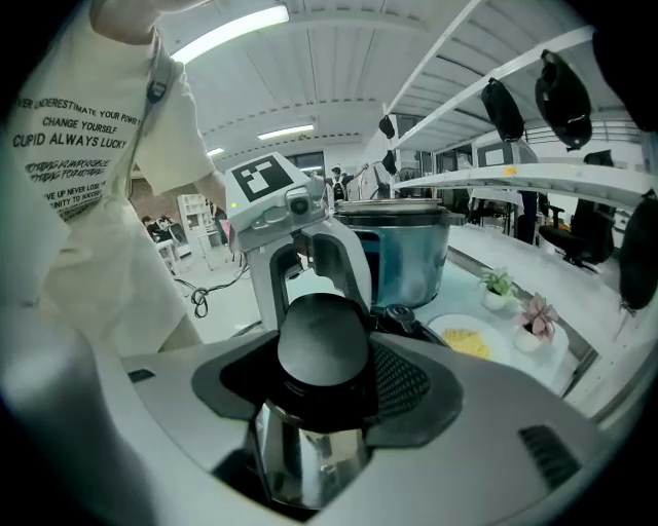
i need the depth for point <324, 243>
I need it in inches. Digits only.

6.6

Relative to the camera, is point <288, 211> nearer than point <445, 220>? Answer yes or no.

Yes

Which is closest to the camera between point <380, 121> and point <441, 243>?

point <441, 243>

